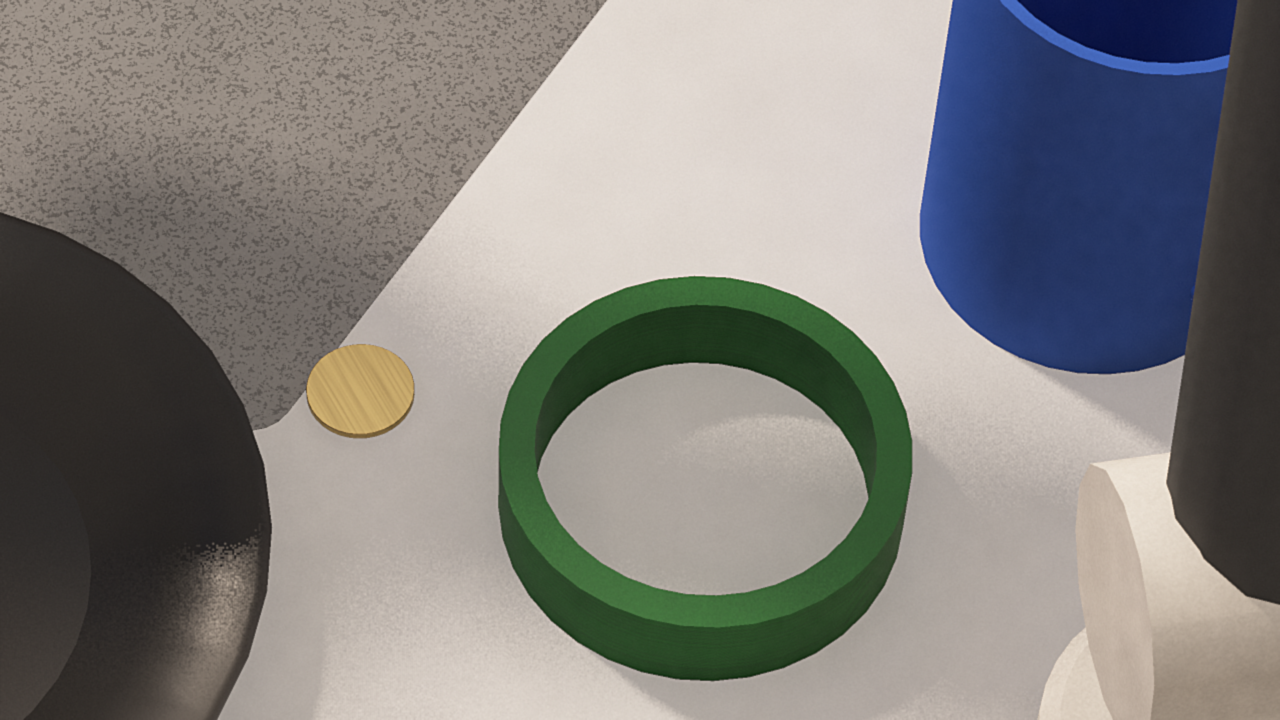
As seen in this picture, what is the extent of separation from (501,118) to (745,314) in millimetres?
93

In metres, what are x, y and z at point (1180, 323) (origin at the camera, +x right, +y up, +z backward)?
(0.124, 0.008, -0.911)

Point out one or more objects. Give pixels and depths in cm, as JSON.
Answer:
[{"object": "coin", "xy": [360, 391], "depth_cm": 91.1}]

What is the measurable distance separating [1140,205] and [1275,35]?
20.9 centimetres

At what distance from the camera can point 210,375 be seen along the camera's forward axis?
2.924 ft

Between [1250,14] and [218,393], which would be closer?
[1250,14]

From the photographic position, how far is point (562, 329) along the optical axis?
896 mm

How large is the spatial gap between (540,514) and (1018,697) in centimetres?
11.3

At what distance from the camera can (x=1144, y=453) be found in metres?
0.91

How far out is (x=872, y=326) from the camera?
0.93 metres

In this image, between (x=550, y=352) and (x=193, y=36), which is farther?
(x=193, y=36)

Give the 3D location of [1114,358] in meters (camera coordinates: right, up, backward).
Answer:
(0.109, 0.000, -0.917)

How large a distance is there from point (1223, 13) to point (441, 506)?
21.3 cm

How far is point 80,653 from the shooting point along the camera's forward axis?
0.87 meters

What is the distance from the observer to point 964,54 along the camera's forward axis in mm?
867

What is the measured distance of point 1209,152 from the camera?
85.4 centimetres

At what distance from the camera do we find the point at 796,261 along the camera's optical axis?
0.94m

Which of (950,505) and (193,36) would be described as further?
(193,36)
